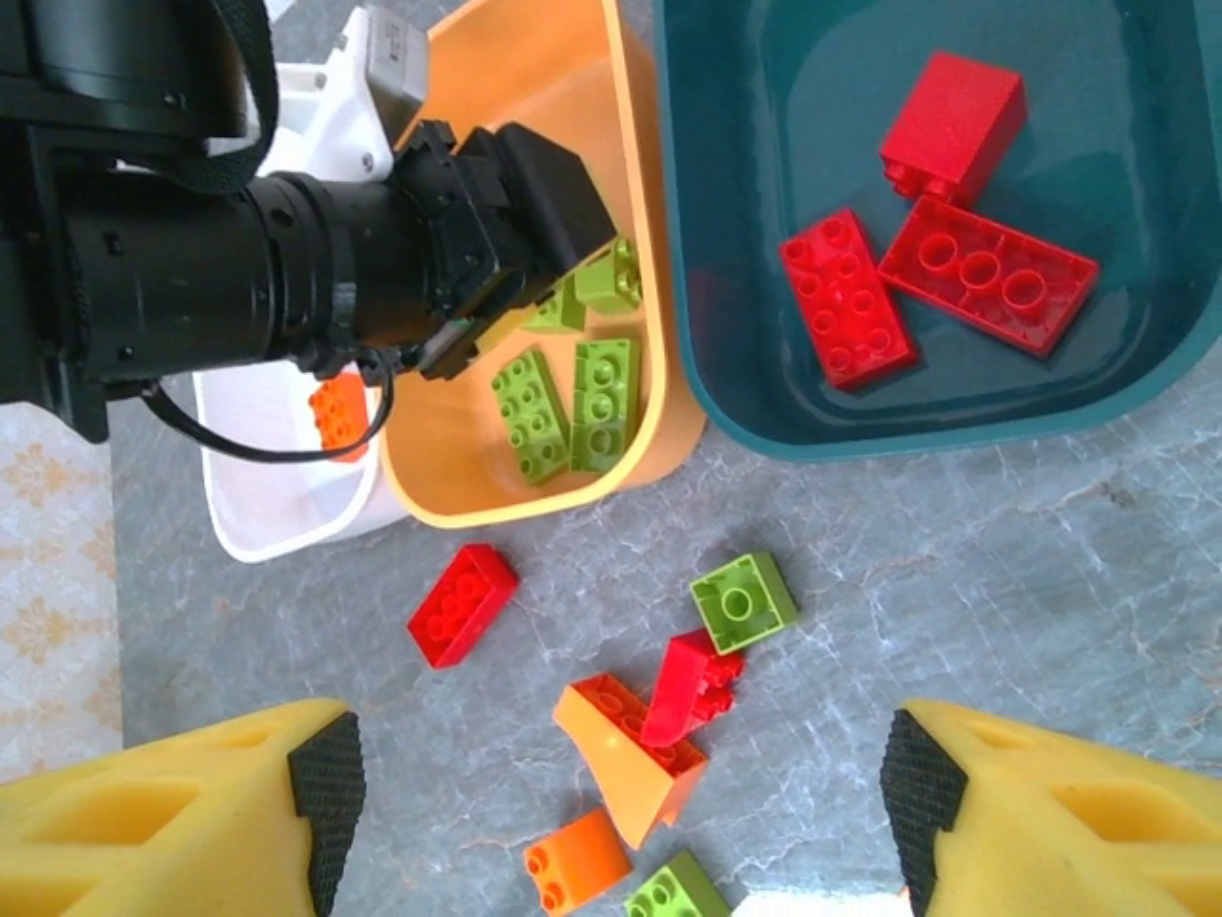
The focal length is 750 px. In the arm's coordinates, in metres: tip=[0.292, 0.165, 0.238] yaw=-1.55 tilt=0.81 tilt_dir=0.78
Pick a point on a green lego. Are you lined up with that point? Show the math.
Green lego: at (745, 600)
Going straight down, the gripper lands at: (973, 595)
Error right in the picture: about -0.085 m
Error up in the picture: about -0.005 m
Picture right, in the arm's axes = (cos(yaw), sin(yaw)) = (cos(-1.55), sin(-1.55)) = (0.021, -1.000)
Picture up, in the arm's axes = (-sin(yaw), cos(yaw)) = (1.000, 0.021)
Move = error right * picture right + error up * picture up = -0.085 * (0.021, -1.000) + (-0.005) * (1.000, 0.021) = (-0.007, 0.085) m
New position = tip + move = (0.292, 0.165) + (-0.007, 0.085) = (0.285, 0.250) m
Distance to move = sqrt((-0.007)^2 + 0.085^2) = 0.085 m
Lined up (within 0.02 m)? 0.085 >= 0.02, so no
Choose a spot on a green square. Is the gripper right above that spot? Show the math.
Green square: at (608, 363)
Going straight down, the gripper lands at: (973, 595)
Error right in the picture: about -0.150 m
Error up in the picture: about 0.102 m
Picture right, in the arm's axes = (cos(yaw), sin(yaw)) = (cos(-1.55), sin(-1.55)) = (0.021, -1.000)
Picture up, in the arm's axes = (-sin(yaw), cos(yaw)) = (1.000, 0.021)
Move = error right * picture right + error up * picture up = -0.150 * (0.021, -1.000) + 0.102 * (1.000, 0.021) = (0.099, 0.152) m
New position = tip + move = (0.292, 0.165) + (0.099, 0.152) = (0.391, 0.317) m
Distance to move = sqrt(0.099^2 + 0.152^2) = 0.181 m
Lined up (within 0.02 m)? 0.181 >= 0.02, so no
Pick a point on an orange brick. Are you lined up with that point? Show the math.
Orange brick: at (579, 860)
Going straight down, the gripper lands at: (973, 595)
Error right in the picture: about -0.167 m
Error up in the picture: about -0.126 m
Picture right, in the arm's axes = (cos(yaw), sin(yaw)) = (cos(-1.55), sin(-1.55)) = (0.021, -1.000)
Picture up, in the arm's axes = (-sin(yaw), cos(yaw)) = (1.000, 0.021)
Move = error right * picture right + error up * picture up = -0.167 * (0.021, -1.000) + (-0.126) * (1.000, 0.021) = (-0.130, 0.164) m
New position = tip + move = (0.292, 0.165) + (-0.130, 0.164) = (0.162, 0.329) m
Distance to move = sqrt((-0.130)^2 + 0.164^2) = 0.209 m
Lined up (within 0.02 m)? 0.209 >= 0.02, so no
